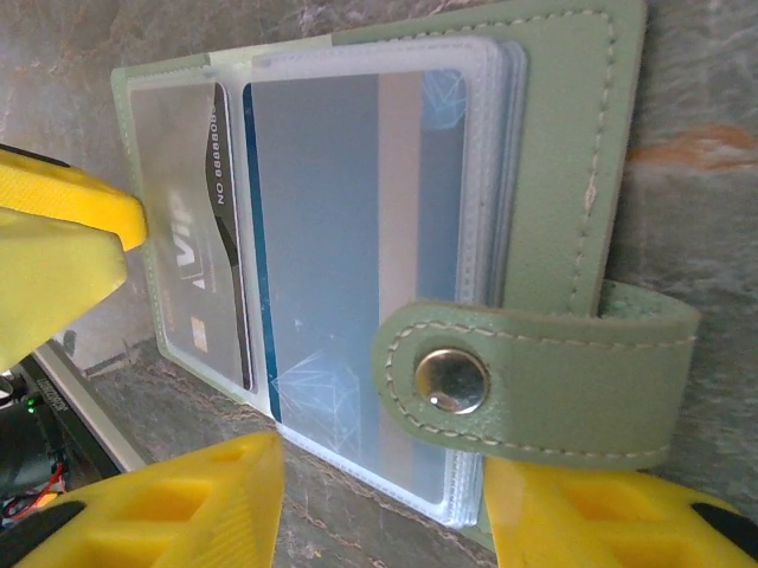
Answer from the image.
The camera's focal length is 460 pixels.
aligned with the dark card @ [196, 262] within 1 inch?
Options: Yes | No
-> No
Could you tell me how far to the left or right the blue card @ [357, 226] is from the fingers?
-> 0.2 inches to the left
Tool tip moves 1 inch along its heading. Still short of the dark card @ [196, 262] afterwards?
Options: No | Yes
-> Yes
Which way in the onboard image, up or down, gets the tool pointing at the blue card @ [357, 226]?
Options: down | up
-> up
